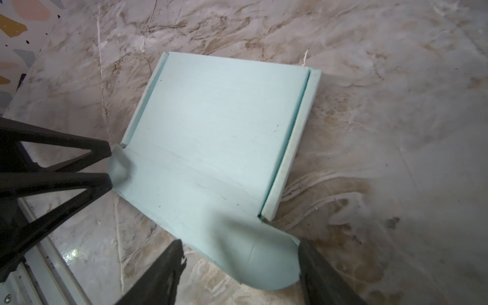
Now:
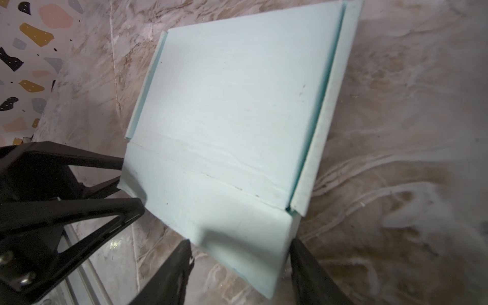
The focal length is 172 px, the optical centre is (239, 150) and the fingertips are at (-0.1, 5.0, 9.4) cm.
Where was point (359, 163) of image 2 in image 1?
[315, 177]
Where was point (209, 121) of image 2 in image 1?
[202, 139]
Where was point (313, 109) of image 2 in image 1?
[282, 144]
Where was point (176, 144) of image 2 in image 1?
[172, 156]
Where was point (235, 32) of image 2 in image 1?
[226, 69]
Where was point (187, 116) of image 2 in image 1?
[183, 132]
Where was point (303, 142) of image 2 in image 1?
[274, 167]
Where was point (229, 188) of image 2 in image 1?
[216, 197]
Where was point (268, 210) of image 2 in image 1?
[245, 216]
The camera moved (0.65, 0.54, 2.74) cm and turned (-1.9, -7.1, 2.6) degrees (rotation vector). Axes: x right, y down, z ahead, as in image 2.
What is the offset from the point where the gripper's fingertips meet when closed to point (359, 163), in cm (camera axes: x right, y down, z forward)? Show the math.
Match in image 1: (315, 177)
Lens distortion: small
Corrected for the turn = (315, 177) rotated by (1.9, 7.1, -2.6) degrees = (343, 169)
Disparity in x = 343 - 359 = -16 px
Pixels from centre = 343 - 239 = 104 px
Depth = (focal length * move right - pixels from centre * move ahead) / disparity = (172 * 0.65 - 104 * 2.74) / (-16) = (111.8 - 284.96) / (-16) = -173.16 / (-16) = 10.8 cm
Right of the camera = (x - centre x) * depth / focal length = (359 - 239) * 10.8 / 172 = 7.5 cm
Down from the camera = (y - centre y) * depth / focal length = (163 - 150) * 10.8 / 172 = 0.8 cm
From the fingertips = (right, down, depth) - fingertips = (7.5, 0.8, 10.8) - (-0.1, 5.0, 9.4) = (7.6, -4.2, 1.4) cm
Between the fingers? no
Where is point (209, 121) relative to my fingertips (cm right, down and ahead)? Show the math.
Match in image 1: (202, 139)
Lens distortion: small
Corrected for the turn = (202, 139) rotated by (1.9, 7.1, -2.6) degrees = (223, 135)
Disparity in x = 223 - 209 = 14 px
Pixels from centre = 223 - 239 = -16 px
Depth = (focal length * move right - pixels from centre * move ahead) / disparity = (172 * 0.65 - (-16) * 2.74) / 14 = (111.8 - (-43.84)) / 14 = 155.64 / 14 = 11.1 cm
Right of the camera ~ -2.0 cm
Down from the camera ~ -1.7 cm
From the fingertips = (right, down, depth) - fingertips = (-2.0, -1.7, 11.1) - (-0.1, 5.0, 9.4) = (-1.9, -6.7, 1.7) cm
Between the fingers? no
